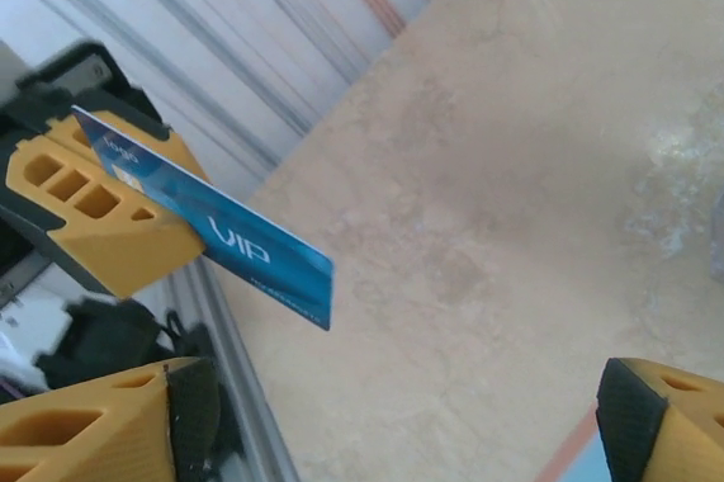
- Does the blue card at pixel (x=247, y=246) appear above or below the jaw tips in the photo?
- Above
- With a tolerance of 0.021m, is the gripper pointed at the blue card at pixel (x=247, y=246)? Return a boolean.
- False
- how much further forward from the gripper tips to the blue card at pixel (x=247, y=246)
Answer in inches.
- Approximately 2.1in
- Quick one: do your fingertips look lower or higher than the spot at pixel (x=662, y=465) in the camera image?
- Higher
